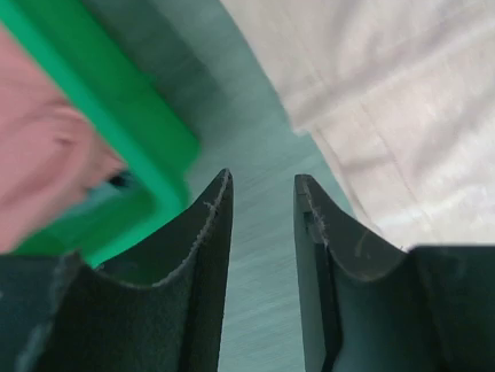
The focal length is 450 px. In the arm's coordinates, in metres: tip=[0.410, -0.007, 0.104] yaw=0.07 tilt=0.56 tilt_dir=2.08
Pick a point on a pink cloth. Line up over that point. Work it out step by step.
Pink cloth: pixel (4, 155)
Where the gripper would land: (313, 97)
Error right in the image ~ -0.163 m
Error up in the image ~ -0.034 m
Image right, in the arm's axes = (cos(yaw), sin(yaw)) = (cos(0.07), sin(0.07)) = (0.998, 0.070)
Image up, in the arm's axes = (-sin(yaw), cos(yaw)) = (-0.070, 0.998)
Move = error right * image right + error up * image up = -0.163 * (0.998, 0.070) + (-0.034) * (-0.070, 0.998) = (-0.160, -0.045) m
Goal = tip + move = (0.410, -0.007) + (-0.160, -0.045) = (0.250, -0.052) m
Length of the move = sqrt((-0.160)**2 + (-0.045)**2) = 0.166 m
Lined up before moving (within 0.02 m)? 0.166 >= 0.02, so no
